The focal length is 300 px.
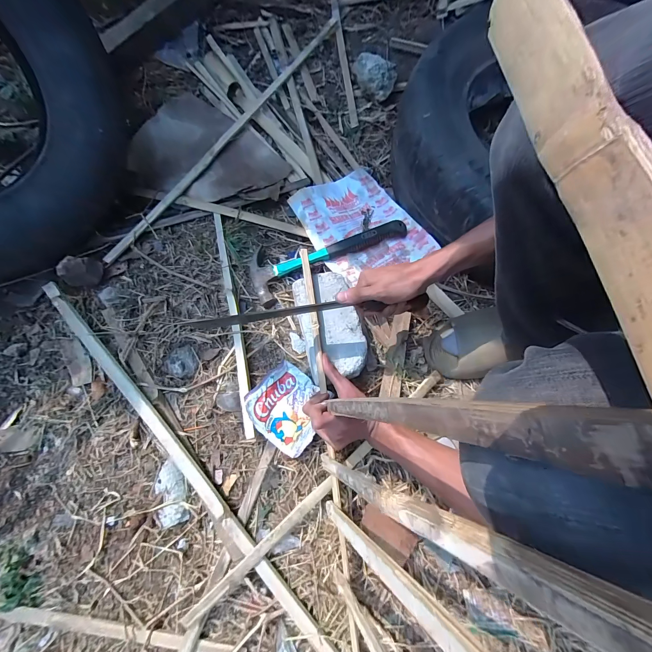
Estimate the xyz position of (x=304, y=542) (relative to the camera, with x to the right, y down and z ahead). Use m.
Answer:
(-0.032, 0.322, 0.446)

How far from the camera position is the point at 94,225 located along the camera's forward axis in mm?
600

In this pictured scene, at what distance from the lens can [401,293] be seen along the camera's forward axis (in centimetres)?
41.3

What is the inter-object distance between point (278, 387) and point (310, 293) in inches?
6.84

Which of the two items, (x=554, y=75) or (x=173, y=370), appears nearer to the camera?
(x=554, y=75)

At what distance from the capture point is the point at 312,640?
40.1 cm

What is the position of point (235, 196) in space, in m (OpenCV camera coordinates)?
(-0.203, -0.290, 0.673)

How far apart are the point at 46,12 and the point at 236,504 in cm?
83.2

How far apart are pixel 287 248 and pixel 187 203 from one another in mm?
247

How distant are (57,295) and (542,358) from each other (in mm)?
692

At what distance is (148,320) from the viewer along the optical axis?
56.8cm

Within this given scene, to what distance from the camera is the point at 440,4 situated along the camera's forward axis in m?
0.822

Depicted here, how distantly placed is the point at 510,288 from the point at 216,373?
1.560 ft

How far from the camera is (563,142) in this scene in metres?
0.098

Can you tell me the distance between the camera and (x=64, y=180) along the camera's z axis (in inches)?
21.38

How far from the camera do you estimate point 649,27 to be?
0.157 m

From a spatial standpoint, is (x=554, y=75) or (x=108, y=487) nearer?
(x=554, y=75)

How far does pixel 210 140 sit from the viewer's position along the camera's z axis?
0.719 m

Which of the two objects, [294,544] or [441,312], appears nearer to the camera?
[294,544]

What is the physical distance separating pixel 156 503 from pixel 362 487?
14.61 inches

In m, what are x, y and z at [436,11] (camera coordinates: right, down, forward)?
(0.302, -0.861, 0.821)

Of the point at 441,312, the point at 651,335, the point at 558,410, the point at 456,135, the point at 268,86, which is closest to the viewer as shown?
the point at 651,335

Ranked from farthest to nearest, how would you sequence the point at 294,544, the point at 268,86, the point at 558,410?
1. the point at 268,86
2. the point at 294,544
3. the point at 558,410
